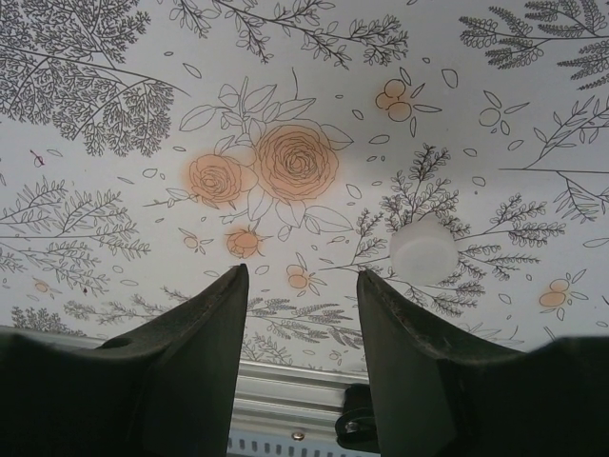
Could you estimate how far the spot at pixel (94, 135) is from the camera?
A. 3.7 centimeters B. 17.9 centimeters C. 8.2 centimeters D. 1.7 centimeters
B.
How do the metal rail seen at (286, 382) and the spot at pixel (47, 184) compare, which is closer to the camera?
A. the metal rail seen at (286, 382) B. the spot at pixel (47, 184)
B.
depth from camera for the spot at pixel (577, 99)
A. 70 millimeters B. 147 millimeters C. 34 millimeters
B.
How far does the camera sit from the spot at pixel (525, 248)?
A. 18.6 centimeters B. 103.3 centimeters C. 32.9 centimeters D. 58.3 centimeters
A.
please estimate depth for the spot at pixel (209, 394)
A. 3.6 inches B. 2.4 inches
A.
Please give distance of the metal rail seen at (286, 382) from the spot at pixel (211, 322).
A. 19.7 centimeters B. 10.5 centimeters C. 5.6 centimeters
A.
